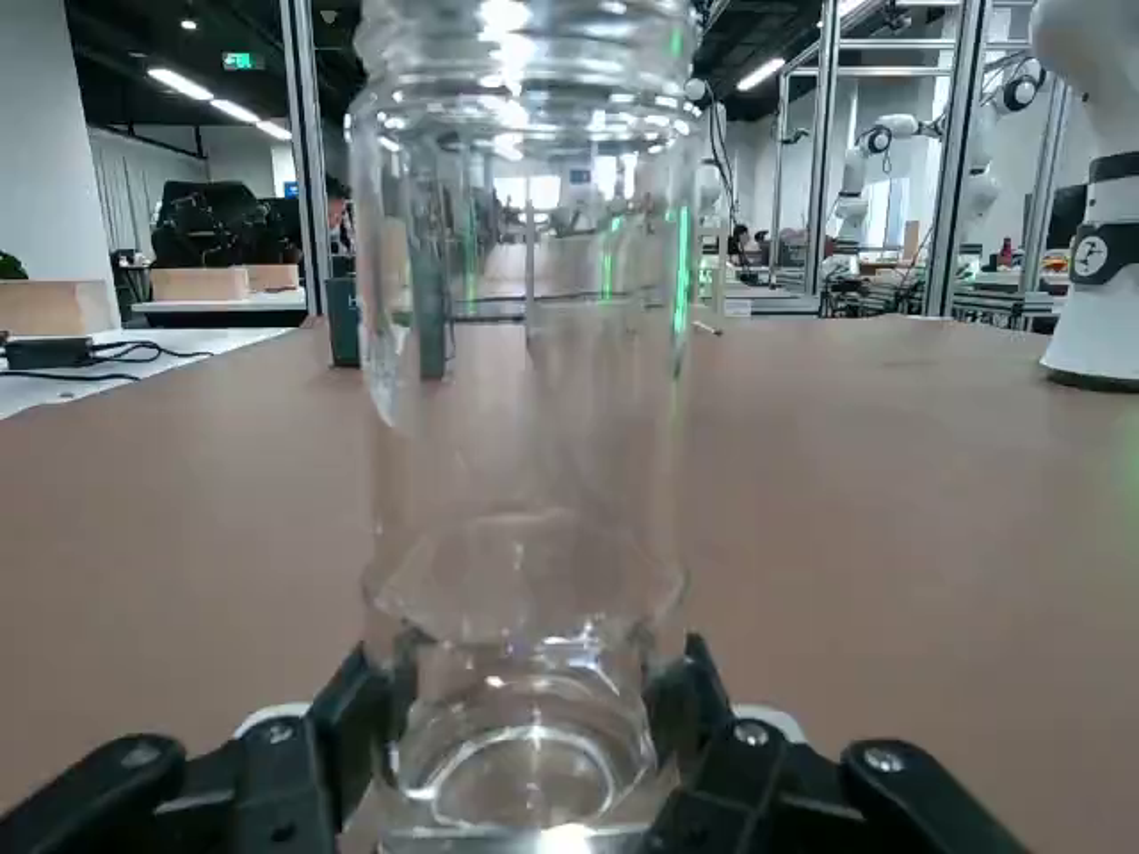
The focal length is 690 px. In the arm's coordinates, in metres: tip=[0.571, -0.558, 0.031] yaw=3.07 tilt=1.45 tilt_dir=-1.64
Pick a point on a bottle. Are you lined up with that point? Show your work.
Bottle: at (524, 152)
Going straight down, the gripper lands at: (541, 799)
Gap right in the picture ≈ 0.004 m
Gap up in the picture ≈ -0.027 m (measured parallel to the ground, though from here the point appears above the landing spot)
Picture right, in the arm's axes = (cos(yaw), sin(yaw)) = (cos(3.07), sin(3.07)) = (-0.997, 0.072)
Picture up, in the arm's axes = (-sin(yaw), cos(yaw)) = (-0.072, -0.997)
Move = gap right × picture right + gap up × picture up = 0.004 × (-0.997, 0.072) + (-0.027) × (-0.072, -0.997) = (-0.002, 0.027) m
Goal = tip + move = (0.571, -0.558) + (-0.002, 0.027) = (0.569, -0.531) m
Length of the move = √((-0.002)² + 0.027²) = 0.027 m
Lined up (within 0.02 m)? 0.027 ≥ 0.02, so no
